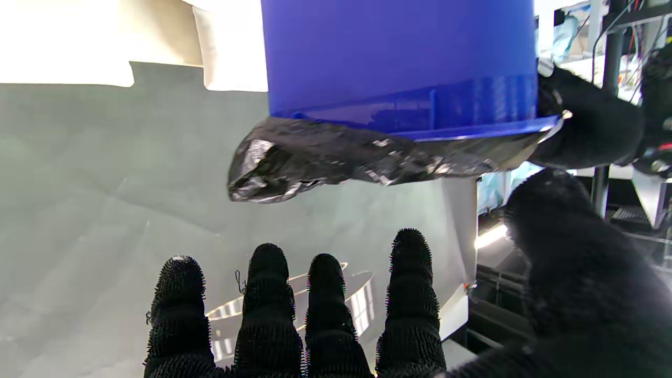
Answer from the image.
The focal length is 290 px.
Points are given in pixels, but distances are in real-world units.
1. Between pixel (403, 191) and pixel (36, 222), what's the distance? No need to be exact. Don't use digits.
Eight hundred eighty-three millimetres
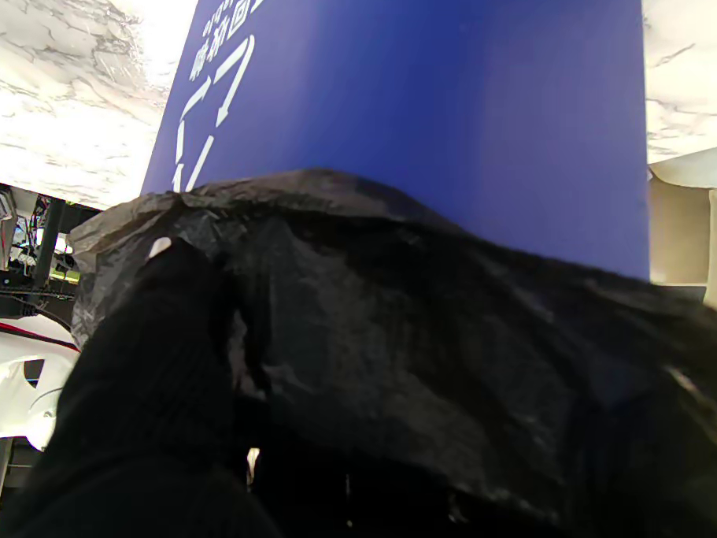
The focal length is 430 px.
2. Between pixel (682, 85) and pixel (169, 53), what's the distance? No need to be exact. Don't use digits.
Three hundred ninety-two millimetres
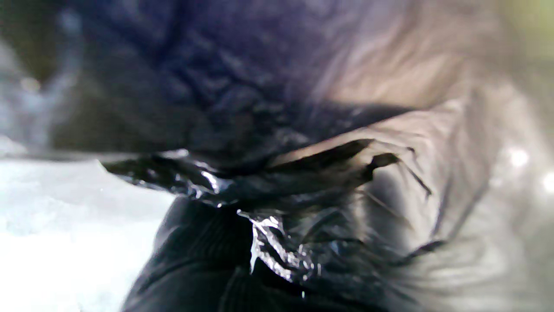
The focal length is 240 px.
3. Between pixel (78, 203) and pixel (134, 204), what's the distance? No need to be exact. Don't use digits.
One hundred fifty-three millimetres
